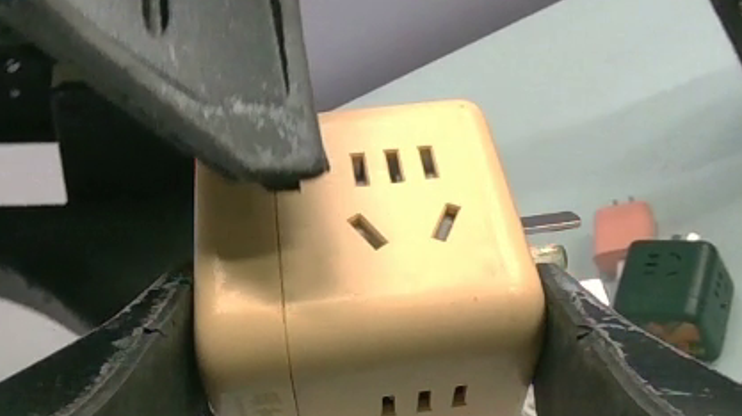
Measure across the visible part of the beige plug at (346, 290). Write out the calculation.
Real size: about 5.5 cm
Endpoints: (194, 313), (533, 264)
Apparent size = sqrt((533 - 194)^2 + (313 - 264)^2) = 343 px
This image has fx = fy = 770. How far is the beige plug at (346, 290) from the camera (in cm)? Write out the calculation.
Depth = focal length * real size / apparent size = 770 * 5.5 / 343 = 12.3 cm
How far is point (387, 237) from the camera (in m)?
0.129
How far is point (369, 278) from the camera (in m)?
0.123
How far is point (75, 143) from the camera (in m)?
0.204
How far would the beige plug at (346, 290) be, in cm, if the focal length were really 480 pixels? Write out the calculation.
Depth = focal length * real size / apparent size = 480 * 5.5 / 343 = 7.7 cm
